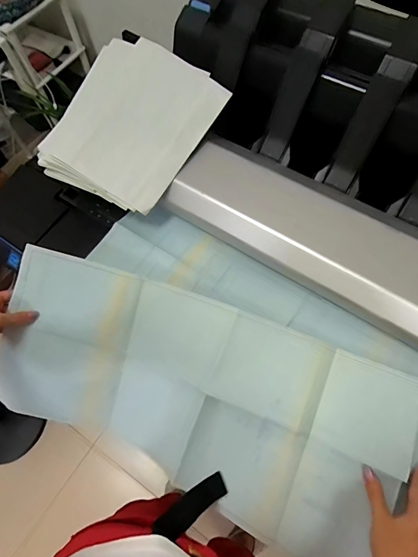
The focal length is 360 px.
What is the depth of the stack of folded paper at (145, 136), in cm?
68.0
